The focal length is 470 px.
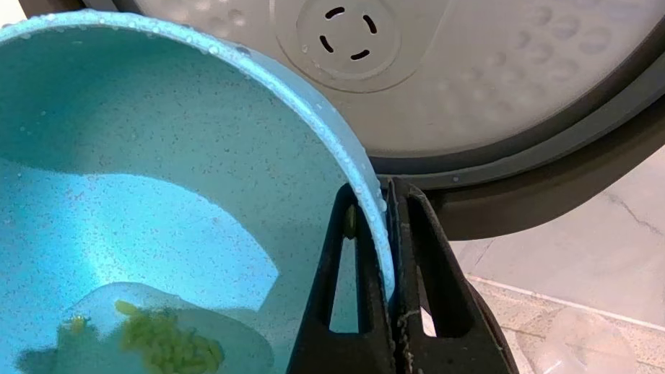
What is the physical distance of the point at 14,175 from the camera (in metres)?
0.14

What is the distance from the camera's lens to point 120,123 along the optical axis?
0.491ft

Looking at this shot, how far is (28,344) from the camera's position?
0.463ft

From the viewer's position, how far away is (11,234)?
5.70 inches

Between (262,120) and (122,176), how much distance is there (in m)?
0.06

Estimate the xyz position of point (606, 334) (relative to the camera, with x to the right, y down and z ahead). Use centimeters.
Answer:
(25.8, 13.9, 42.5)

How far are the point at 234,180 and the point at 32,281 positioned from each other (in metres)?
0.07

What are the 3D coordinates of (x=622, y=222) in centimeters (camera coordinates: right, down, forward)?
(23.3, 2.8, 36.9)

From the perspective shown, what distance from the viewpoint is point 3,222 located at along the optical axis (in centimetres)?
14.3

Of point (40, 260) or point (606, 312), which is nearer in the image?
point (40, 260)

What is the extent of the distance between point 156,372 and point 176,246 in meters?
0.04

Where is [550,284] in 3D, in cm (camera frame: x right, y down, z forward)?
(19.8, 8.8, 41.4)

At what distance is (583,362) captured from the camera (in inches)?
16.60

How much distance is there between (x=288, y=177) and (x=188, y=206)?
41 millimetres

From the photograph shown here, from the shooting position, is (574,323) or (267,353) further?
(574,323)

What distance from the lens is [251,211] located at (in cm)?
16.8

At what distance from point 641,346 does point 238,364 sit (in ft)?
1.43

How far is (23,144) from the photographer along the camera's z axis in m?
0.14

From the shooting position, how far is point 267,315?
0.17 metres

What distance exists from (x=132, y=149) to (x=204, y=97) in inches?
1.36

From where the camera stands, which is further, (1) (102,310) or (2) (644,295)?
(2) (644,295)
